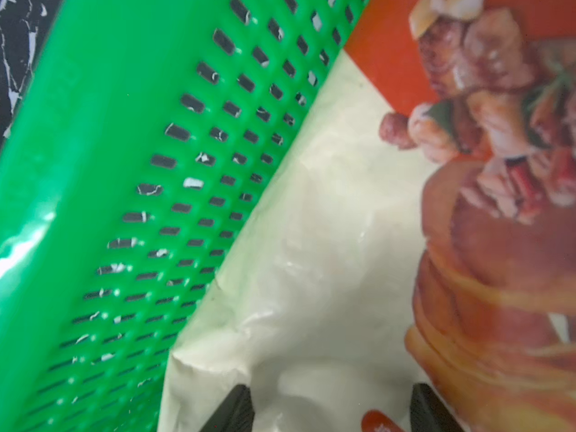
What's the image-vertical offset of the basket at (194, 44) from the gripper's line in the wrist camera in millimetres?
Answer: up: 91
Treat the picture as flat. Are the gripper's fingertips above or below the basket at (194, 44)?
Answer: below
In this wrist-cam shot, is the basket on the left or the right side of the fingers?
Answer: left
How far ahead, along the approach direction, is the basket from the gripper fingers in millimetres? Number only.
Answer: 15
